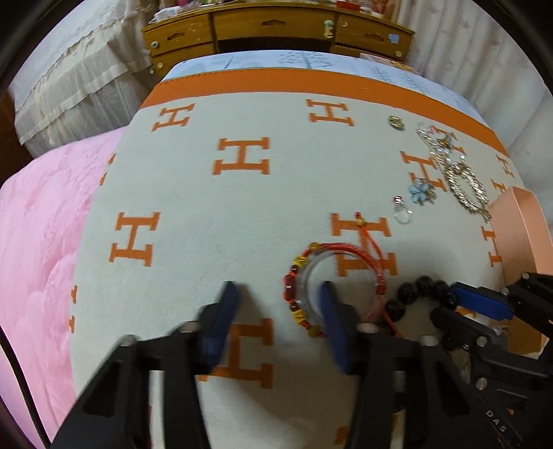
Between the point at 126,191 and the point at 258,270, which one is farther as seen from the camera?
the point at 126,191

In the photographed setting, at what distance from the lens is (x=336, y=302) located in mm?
96

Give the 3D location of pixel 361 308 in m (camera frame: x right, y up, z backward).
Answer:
(0.054, -0.047, -0.120)

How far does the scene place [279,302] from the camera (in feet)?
0.41

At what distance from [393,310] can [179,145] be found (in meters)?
0.22

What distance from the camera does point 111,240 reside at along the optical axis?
13.9 centimetres

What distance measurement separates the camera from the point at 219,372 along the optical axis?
10.6 centimetres

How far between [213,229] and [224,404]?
118 mm

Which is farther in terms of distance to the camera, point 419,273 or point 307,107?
point 307,107

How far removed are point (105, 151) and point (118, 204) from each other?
374 mm

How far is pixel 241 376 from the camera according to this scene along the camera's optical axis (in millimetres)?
106

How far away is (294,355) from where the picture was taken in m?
0.11

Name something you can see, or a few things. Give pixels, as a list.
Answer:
- red-cord clear bangle (346, 249)

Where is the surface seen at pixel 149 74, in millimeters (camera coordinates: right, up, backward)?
(-632, 805, -694)

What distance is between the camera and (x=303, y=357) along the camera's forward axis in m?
0.11

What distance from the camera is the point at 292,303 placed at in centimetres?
11.8
